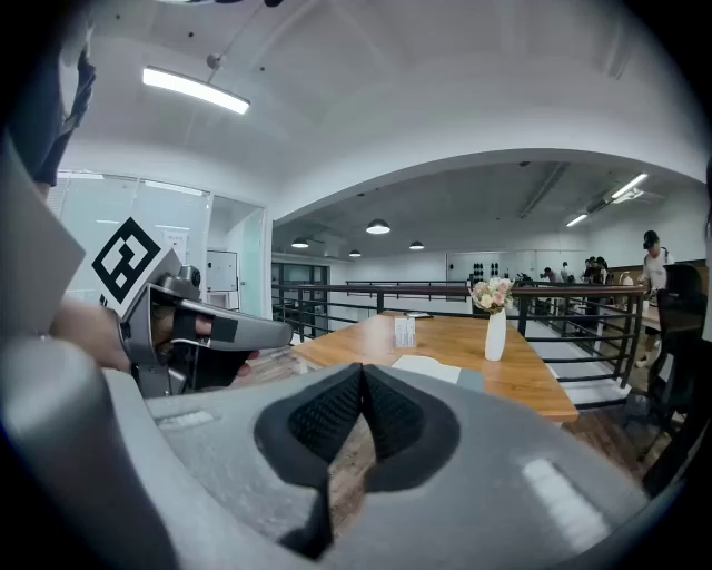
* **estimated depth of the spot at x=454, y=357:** 22.8in
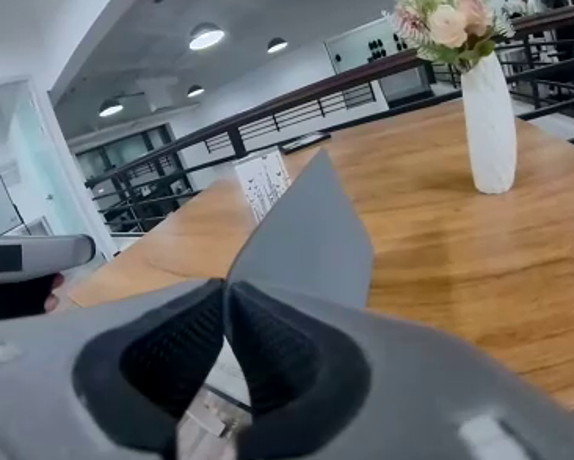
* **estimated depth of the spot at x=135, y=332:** 2.5in
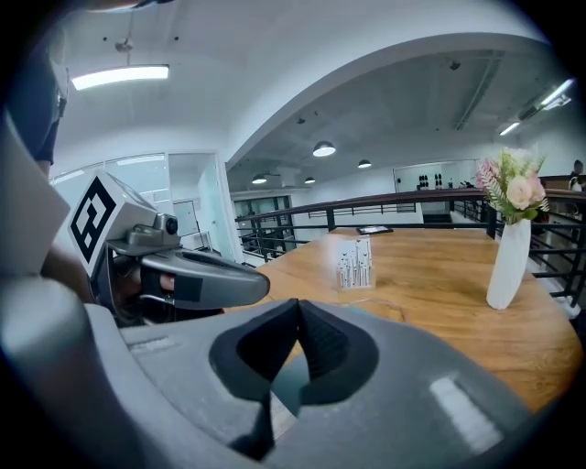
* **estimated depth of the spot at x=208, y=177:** 108.9in
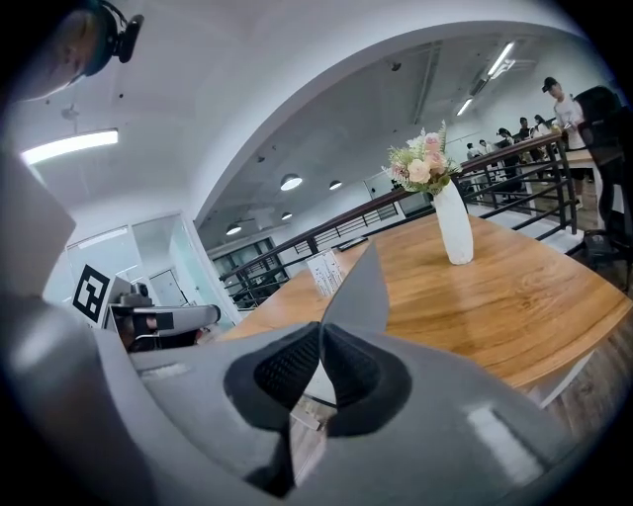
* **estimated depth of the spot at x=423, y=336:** 7.3in
